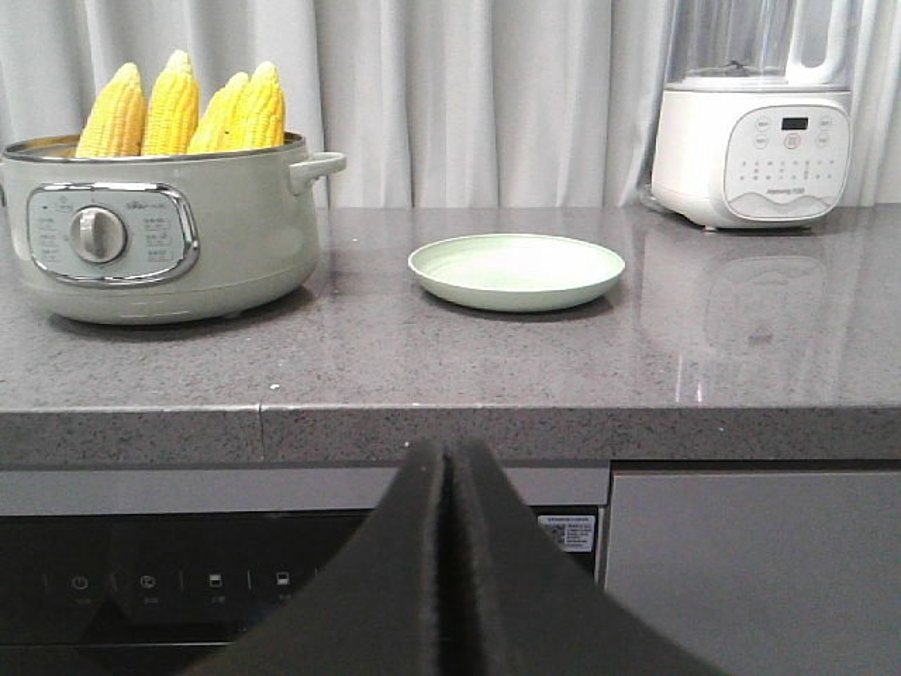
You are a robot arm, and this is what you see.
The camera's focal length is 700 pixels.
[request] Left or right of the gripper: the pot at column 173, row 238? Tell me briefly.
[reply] Left, judging by the image.
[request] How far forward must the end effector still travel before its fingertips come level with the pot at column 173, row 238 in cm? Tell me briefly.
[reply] About 40 centimeters, forward only.
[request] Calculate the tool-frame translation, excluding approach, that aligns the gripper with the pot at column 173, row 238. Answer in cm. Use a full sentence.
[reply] The gripper should go 20 centimeters to the left and 6 centimeters down.
